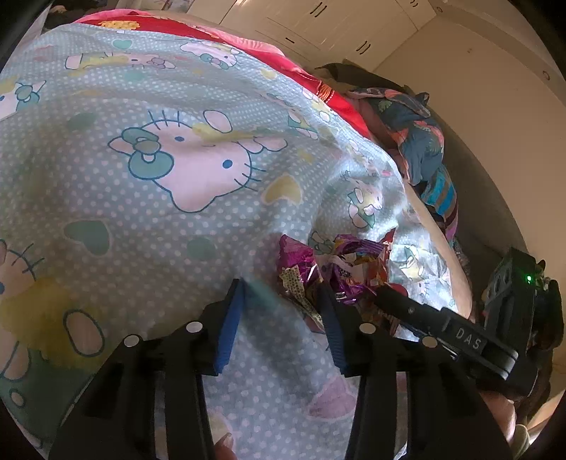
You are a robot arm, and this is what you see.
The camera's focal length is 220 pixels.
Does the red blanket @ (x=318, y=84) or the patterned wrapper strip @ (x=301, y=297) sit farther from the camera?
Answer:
the red blanket
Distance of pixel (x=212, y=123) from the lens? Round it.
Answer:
about 16 centimetres
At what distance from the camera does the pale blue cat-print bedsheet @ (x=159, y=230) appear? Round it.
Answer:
about 10 centimetres
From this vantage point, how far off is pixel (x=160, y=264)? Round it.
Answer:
about 9 centimetres
